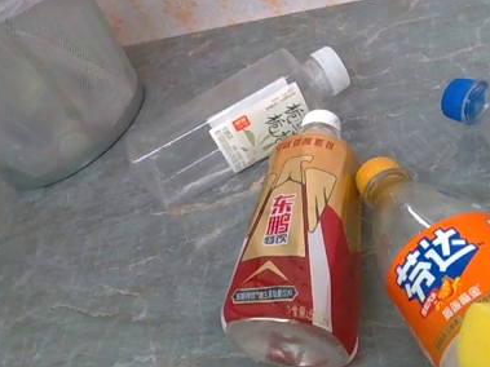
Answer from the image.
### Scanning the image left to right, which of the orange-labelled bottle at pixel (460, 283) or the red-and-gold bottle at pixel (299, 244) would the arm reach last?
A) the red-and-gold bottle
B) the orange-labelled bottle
B

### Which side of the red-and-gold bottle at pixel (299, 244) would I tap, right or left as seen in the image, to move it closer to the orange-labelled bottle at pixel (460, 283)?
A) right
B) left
B

